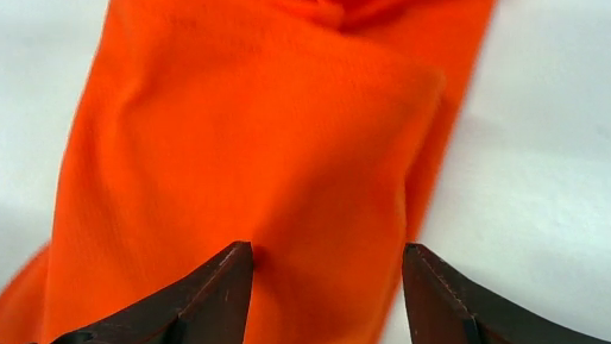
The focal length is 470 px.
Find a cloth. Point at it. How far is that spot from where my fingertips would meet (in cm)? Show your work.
Where the fingertips would meet: at (325, 253), depth ≈ 14.9 cm
Cloth: at (272, 97), depth ≈ 14.9 cm
Forward = object depth − fingertip depth = 14.9 − 14.9 = 0.0 cm
Right of the fingertips ≈ -1.7 cm
Down from the fingertips ≈ -4.9 cm
Distance = √(forward² + right² + down²) = √(0.0² + (-1.7)² + (-4.9)²) = 5.2 cm
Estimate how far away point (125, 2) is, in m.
0.149
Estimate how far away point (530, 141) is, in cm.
17.9
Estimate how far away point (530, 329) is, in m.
0.077
